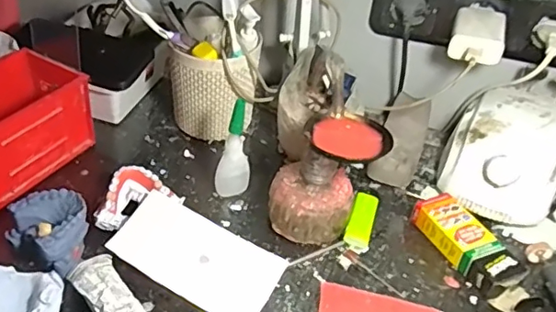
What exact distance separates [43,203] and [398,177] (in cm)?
34.5

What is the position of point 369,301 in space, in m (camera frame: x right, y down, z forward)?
(0.074, 0.121, 0.467)

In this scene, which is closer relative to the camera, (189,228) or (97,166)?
(189,228)

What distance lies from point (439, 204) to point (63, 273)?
34.4 cm

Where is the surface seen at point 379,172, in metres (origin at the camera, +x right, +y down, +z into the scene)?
(0.102, 0.017, 0.580)

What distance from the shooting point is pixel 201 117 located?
58.2 centimetres

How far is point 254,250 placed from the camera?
486 mm

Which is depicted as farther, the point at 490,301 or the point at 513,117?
the point at 513,117

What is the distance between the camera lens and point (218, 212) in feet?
1.730

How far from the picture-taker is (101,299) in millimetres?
413

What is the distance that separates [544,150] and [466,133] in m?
0.068

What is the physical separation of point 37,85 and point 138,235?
8.64 inches

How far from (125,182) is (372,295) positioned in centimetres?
24.5

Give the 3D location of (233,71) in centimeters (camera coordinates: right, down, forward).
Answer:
(-4.5, -8.5, 54.7)

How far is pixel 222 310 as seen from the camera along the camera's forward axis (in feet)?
1.454

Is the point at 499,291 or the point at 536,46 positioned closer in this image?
the point at 499,291

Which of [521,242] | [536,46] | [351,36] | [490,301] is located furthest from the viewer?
[351,36]

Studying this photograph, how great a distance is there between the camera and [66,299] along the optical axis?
1.401 ft

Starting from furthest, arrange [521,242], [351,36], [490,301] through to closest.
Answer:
[351,36]
[521,242]
[490,301]

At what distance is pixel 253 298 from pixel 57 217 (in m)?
0.186

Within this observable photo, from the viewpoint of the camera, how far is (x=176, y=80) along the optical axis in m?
0.570

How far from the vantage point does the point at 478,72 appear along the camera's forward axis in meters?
0.651

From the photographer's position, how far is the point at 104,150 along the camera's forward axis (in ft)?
1.911
